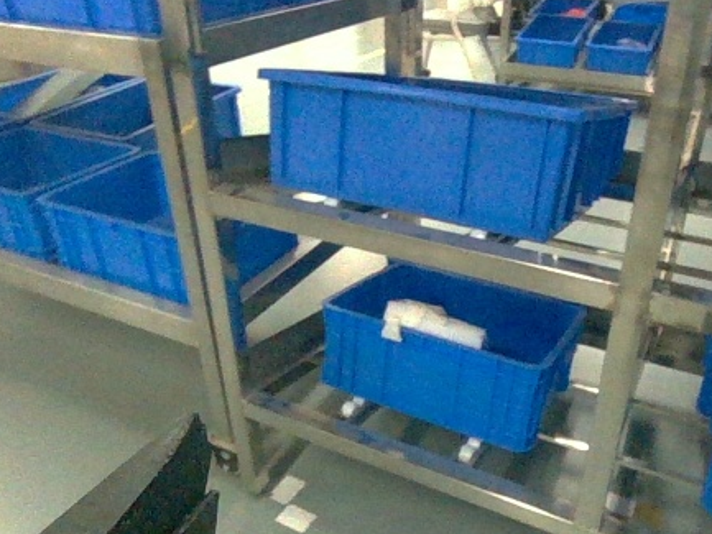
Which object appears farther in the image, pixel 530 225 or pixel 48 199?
pixel 48 199

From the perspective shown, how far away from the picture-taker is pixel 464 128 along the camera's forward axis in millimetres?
857

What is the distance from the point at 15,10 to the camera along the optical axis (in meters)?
1.20

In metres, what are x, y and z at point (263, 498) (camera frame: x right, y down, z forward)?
(-0.187, 0.478, 1.379)

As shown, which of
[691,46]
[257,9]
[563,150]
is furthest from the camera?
[257,9]

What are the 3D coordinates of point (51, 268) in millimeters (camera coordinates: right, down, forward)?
(-637, 5, 1480)

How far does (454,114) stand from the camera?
0.86 m

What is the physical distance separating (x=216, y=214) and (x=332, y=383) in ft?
1.32

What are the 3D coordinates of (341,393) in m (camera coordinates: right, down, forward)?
(-0.028, 0.252, 1.325)

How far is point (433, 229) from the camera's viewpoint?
90.0cm

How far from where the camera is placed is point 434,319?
1133 mm

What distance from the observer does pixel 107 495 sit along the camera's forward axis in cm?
8.3

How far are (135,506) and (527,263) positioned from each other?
2.510 ft

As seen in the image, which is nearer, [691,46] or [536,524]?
[691,46]

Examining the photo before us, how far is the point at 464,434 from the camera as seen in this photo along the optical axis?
113.2 cm

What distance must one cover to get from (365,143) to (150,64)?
0.34 m

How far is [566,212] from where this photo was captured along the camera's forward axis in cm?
89.1

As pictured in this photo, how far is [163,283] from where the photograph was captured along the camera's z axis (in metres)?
1.33

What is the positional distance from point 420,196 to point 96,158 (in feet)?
3.61

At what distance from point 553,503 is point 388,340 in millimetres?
384

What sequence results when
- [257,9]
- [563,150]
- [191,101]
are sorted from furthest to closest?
[257,9] → [191,101] → [563,150]

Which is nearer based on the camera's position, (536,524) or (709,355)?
(536,524)

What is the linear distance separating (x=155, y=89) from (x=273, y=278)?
0.48 metres
